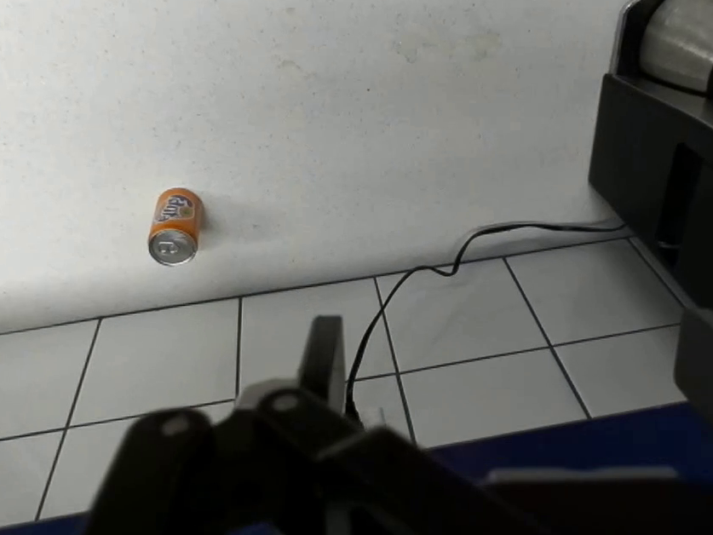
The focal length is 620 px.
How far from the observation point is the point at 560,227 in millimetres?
930

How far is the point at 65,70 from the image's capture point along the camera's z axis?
0.72 meters

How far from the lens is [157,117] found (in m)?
0.77

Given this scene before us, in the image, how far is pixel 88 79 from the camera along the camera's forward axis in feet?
2.39

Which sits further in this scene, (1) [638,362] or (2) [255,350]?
(2) [255,350]

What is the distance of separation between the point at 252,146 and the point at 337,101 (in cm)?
12.2

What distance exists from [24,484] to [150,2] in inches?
21.54

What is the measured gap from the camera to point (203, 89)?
750 mm

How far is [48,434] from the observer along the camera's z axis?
0.77 m

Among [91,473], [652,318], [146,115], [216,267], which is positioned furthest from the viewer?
[216,267]

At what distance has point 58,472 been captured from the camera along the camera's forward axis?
0.72 metres

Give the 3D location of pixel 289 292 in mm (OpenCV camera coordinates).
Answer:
(-100, 38, 935)

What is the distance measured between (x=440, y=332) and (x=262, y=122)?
359 mm

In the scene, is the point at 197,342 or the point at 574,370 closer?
the point at 574,370

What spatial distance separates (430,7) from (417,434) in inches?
19.58

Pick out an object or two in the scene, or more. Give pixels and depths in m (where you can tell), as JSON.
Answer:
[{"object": "counter", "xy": [319, 119], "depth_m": 0.789}, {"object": "black cord", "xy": [450, 273]}]

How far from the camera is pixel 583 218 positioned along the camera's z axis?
0.93 meters

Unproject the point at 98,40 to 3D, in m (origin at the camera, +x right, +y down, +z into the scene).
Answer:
(-0.285, -0.251, 0.707)
